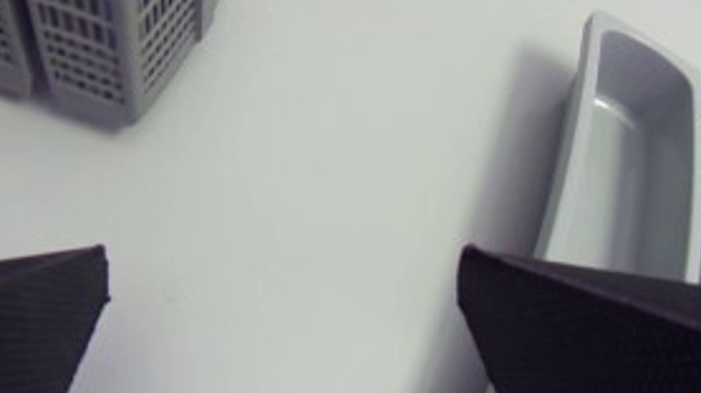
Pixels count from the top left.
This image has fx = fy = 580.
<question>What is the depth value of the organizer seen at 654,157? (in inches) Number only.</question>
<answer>13.3</answer>
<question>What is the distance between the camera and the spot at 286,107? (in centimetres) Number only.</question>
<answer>30.8</answer>
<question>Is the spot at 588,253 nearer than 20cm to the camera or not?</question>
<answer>Nope</answer>
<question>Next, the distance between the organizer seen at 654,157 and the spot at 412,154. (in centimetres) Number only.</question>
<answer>16.7</answer>
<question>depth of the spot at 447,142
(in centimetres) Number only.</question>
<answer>32.3</answer>
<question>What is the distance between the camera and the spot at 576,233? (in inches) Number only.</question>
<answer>12.3</answer>
